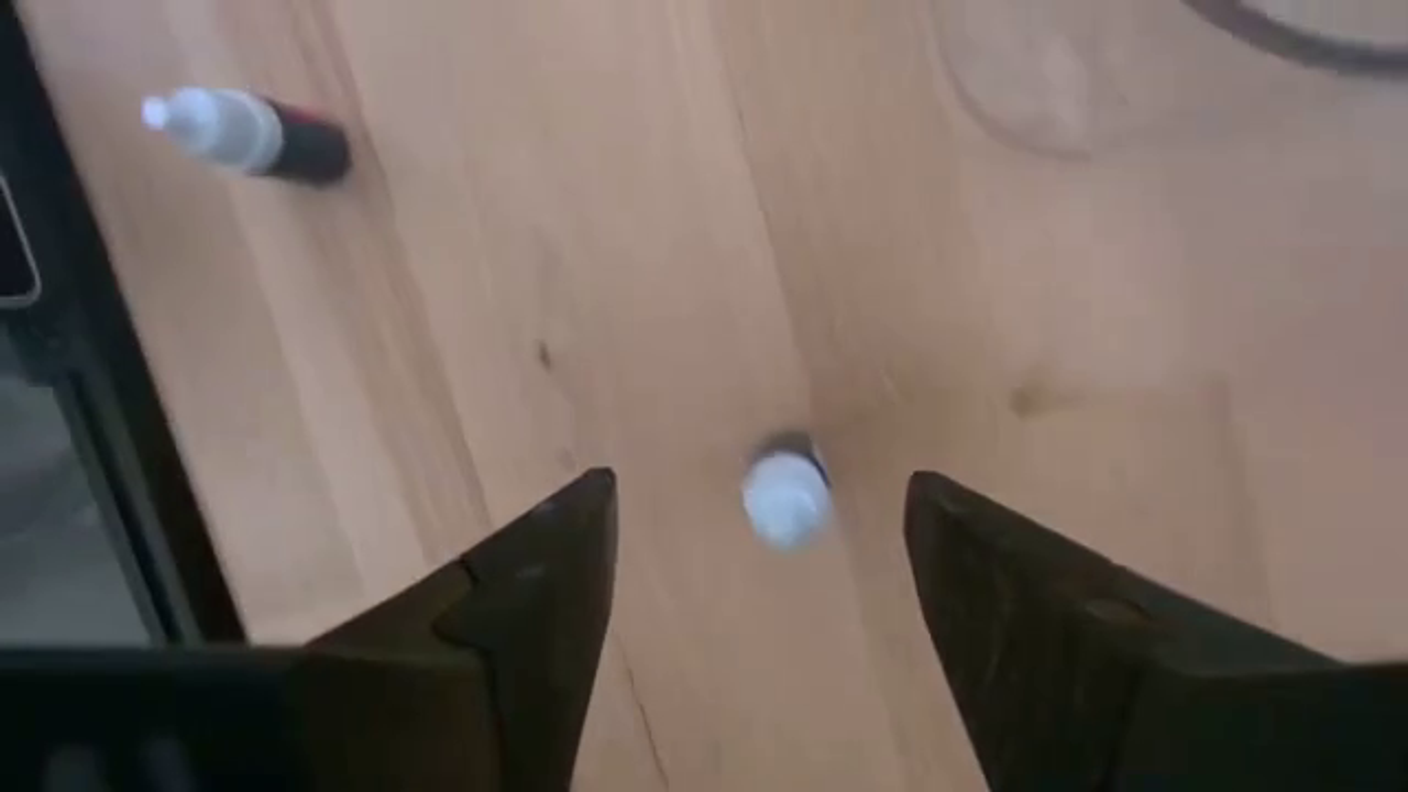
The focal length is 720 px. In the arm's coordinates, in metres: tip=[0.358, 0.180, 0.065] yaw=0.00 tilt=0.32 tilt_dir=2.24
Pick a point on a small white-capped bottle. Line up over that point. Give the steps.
Small white-capped bottle: at (784, 485)
Spot straight below the gripper: (795, 466)
Offset right in the image ≈ -0.002 m
Offset up in the image ≈ -0.003 m
Image right, in the arm's axes = (cos(yaw), sin(yaw)) = (cos(0.00), sin(0.00)) = (1.000, 0.000)
Image up, in the arm's axes = (-sin(yaw), cos(yaw)) = (0.000, 1.000)
Move = offset right * image right + offset up * image up = -0.002 * (1.000, 0.000) + (-0.003) * (0.000, 1.000) = (-0.002, -0.003) m
New position = tip + move = (0.358, 0.180) + (-0.002, -0.003) = (0.356, 0.177) m
Distance to move = sqrt((-0.002)^2 + (-0.003)^2) = 0.004 m
Lined up to begin with (within 0.02 m)? 0.004 < 0.02, so yes
